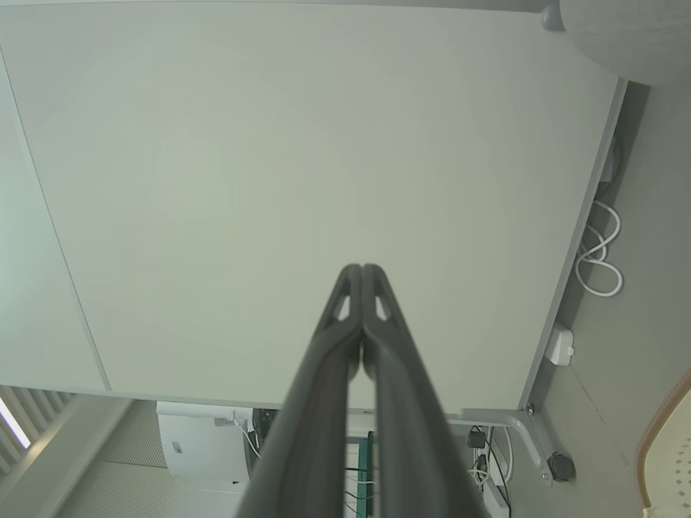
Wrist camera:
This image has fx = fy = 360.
<question>Between the spot at <160, 178> and the spot at <512, 114>, how far is it? Measure in centimeters. Return JSON.</question>
<answer>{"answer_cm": 70.8}</answer>
<question>Between the spot at <522, 328> and the spot at <80, 234>, how far is it? Measure in centimeters. Return JSON.</question>
<answer>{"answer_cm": 106.7}</answer>
<question>Between the spot at <206, 162> and the spot at <39, 244>, how far is it? Measure in centimeters. Return JSON.</question>
<answer>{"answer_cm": 48.4}</answer>
<question>Farther one, the spot at <80, 234> or the spot at <544, 80>? Return JSON.</question>
<answer>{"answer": "spot at <80, 234>"}</answer>
<question>Has the spot at <160, 178> got more than 200 centimeters of space between it and the camera? Return JSON.</question>
<answer>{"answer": false}</answer>
<question>Give me the depth of the spot at <522, 328>. Measure in centimeters. Return JSON.</question>
<answer>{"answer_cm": 85.6}</answer>
<question>Tell me whether the spot at <512, 114> is closer to the camera than the spot at <39, 244>. Return JSON.</question>
<answer>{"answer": true}</answer>
<question>Quick one: depth of the spot at <206, 162>? Measure in centimeters. Return JSON.</question>
<answer>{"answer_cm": 71.8}</answer>
